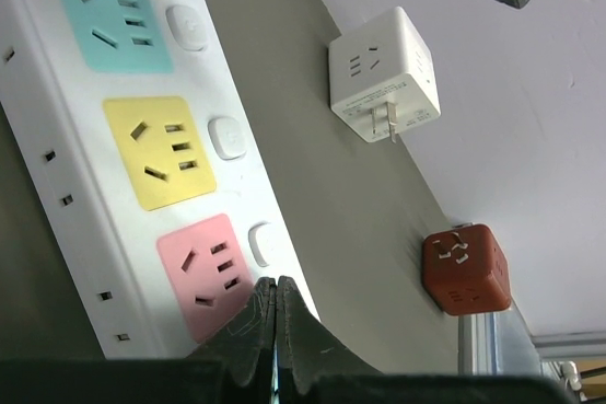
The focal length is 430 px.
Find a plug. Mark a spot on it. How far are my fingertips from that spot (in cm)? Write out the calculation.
Where the fingertips would meet: at (275, 286), depth ≈ 14.9 cm
Plug: at (384, 96), depth ≈ 28.5 cm
Ahead = object depth − fingertip depth = 28.5 − 14.9 = 13.6 cm
Right of the fingertips ≈ 7.4 cm
Down from the fingertips ≈ -10.9 cm
Straight-line distance = √(ahead² + right² + down²) = √(13.6² + 7.4² + (-10.9)²) = 18.9 cm
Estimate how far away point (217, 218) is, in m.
0.142
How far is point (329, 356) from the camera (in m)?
0.081
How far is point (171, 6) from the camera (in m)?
0.148
